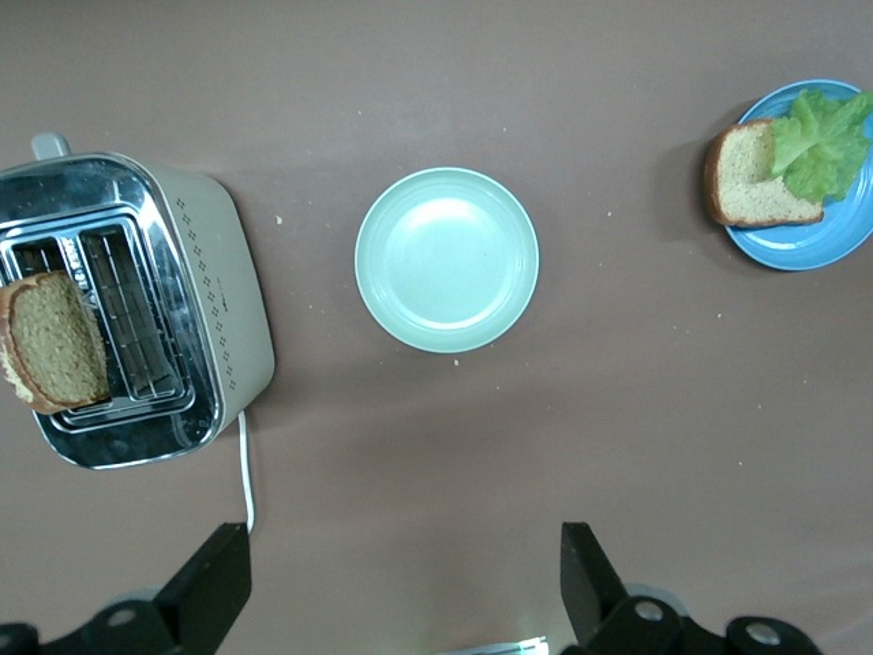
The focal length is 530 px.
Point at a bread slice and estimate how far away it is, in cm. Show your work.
Position in the image: (744, 198)
Edge pixels: (757, 121), (766, 225)
Apparent size = sqrt((766 - 757)^2 + (225 - 121)^2) = 104 px
Real size: about 10.8 cm
Distance from the camera = focal length * real size / apparent size = 530 * 10.8 / 104 = 55.0 cm
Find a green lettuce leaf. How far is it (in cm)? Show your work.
Position in the image: (823, 146)
Edge pixels: (820, 201), (823, 95)
Apparent size = sqrt((823 - 820)^2 + (201 - 95)^2) = 106 px
Real size: about 10.9 cm
Distance from the camera = focal length * real size / apparent size = 530 * 10.9 / 106 = 54.5 cm
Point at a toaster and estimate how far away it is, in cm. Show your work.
Position in the image: (146, 238)
Edge pixels: (98, 153), (172, 456)
Apparent size = sqrt((172 - 98)^2 + (456 - 153)^2) = 312 px
Real size: about 24.4 cm
Distance from the camera = focal length * real size / apparent size = 530 * 24.4 / 312 = 41.4 cm
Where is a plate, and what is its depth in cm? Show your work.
Position in the image: (446, 253)
Edge pixels: (446, 168), (446, 352)
Apparent size = 352 - 168 = 184 px
Real size: about 19.9 cm
Distance from the camera = focal length * real size / apparent size = 530 * 19.9 / 184 = 57.3 cm
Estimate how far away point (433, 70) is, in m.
0.555
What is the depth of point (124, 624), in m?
0.100
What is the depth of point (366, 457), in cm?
63.7
